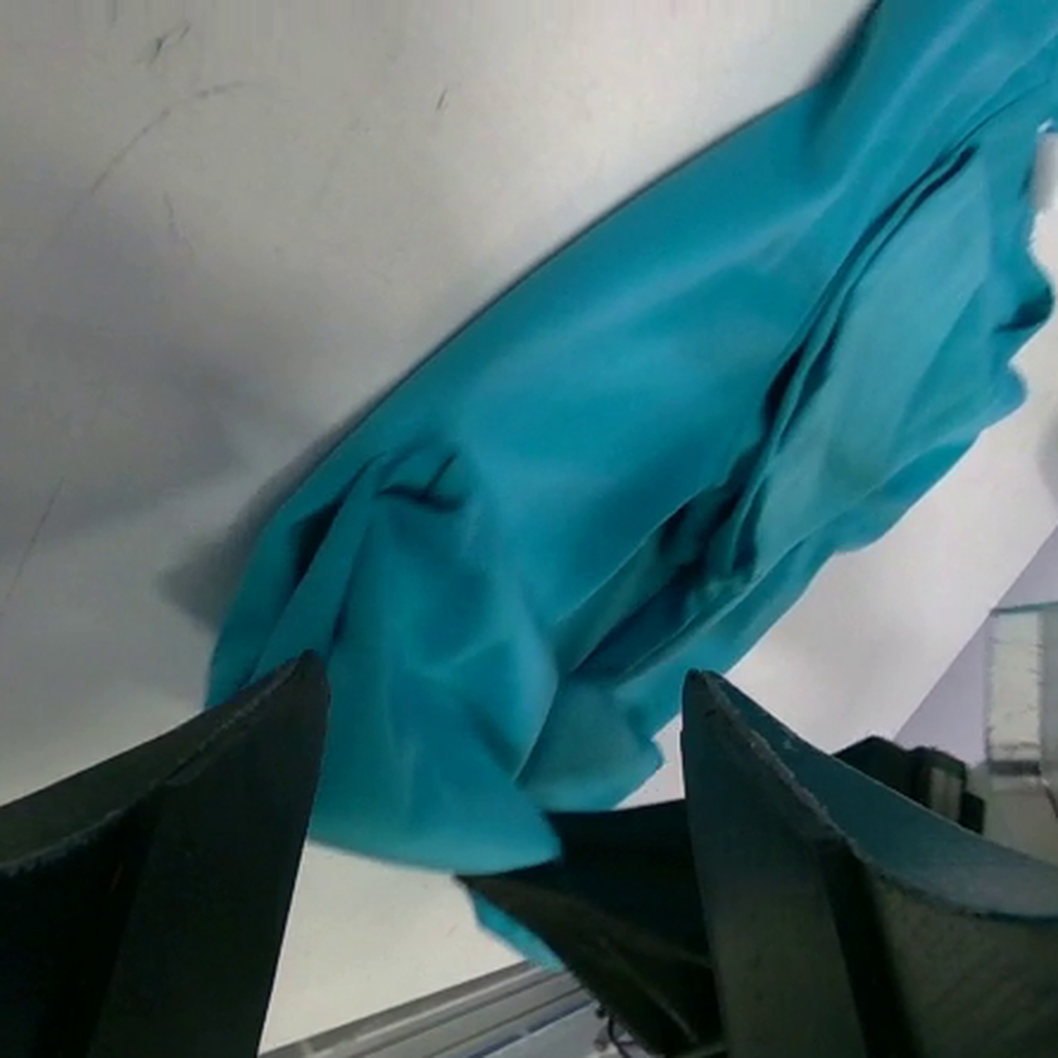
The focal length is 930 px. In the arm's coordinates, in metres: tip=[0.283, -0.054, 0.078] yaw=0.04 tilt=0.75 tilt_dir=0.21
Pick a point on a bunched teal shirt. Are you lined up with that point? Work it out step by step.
Bunched teal shirt: at (683, 479)
Going straight down, the gripper lands at: (269, 478)
Gap right in the picture ≈ 0.112 m
Gap up in the picture ≈ -0.048 m
Picture right, in the arm's axes = (cos(yaw), sin(yaw)) = (cos(0.04), sin(0.04)) = (0.999, 0.040)
Picture up, in the arm's axes = (-sin(yaw), cos(yaw)) = (-0.040, 0.999)
Move = gap right * picture right + gap up * picture up = 0.112 * (0.999, 0.040) + (-0.048) * (-0.040, 0.999) = (0.114, -0.043) m
Target = tip + move = (0.283, -0.054) + (0.114, -0.043) = (0.397, -0.097) m
Distance to move = sqrt(0.114^2 + (-0.043)^2) = 0.122 m
Lined up (within 0.02 m)? 0.122 >= 0.02, so no
